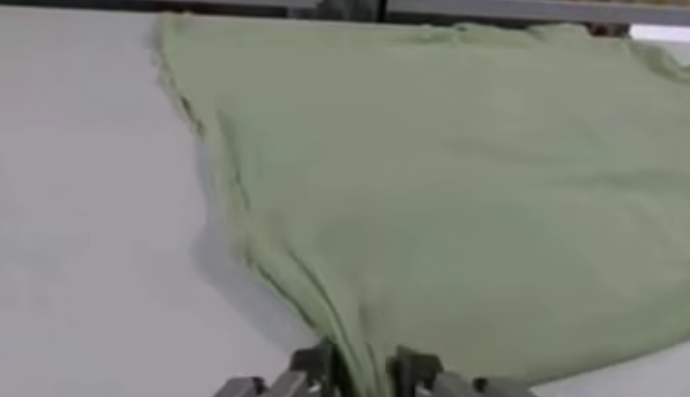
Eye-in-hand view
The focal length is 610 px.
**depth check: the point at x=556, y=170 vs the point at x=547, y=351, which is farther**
The point at x=556, y=170

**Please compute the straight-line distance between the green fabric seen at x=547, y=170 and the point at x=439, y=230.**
127 millimeters

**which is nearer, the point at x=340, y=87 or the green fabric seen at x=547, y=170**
The green fabric seen at x=547, y=170

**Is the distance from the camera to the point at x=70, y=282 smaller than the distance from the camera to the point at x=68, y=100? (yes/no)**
Yes

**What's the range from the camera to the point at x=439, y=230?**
321 millimeters

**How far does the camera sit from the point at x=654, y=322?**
283 millimeters

